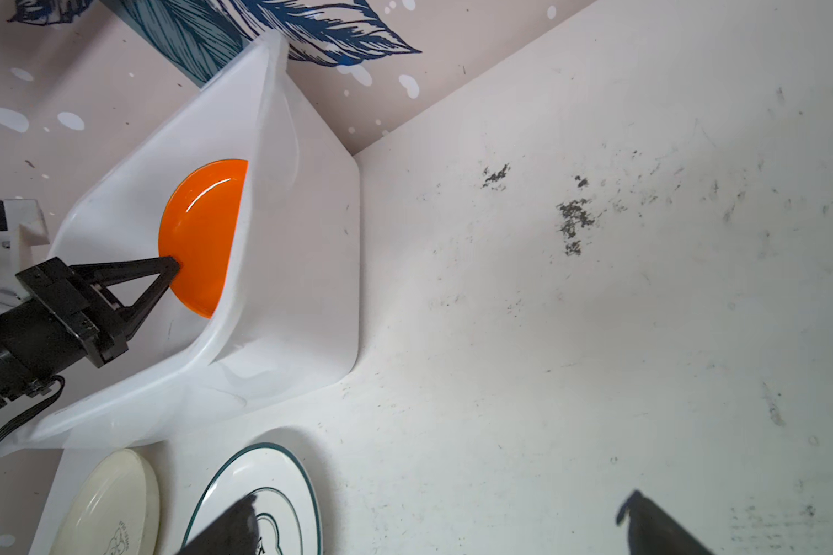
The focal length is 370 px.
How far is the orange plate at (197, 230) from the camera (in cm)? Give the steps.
Real size ≈ 13.4 cm
Edge pixels: (182, 302), (210, 163)
Apparent size = √((210 − 182)² + (302 − 163)²) = 142 px
Distance from the camera = focal length × real size / apparent size = 370 × 13.4 / 142 = 34.9 cm
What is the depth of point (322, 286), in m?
0.31
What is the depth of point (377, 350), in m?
0.34
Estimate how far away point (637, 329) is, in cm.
23.8
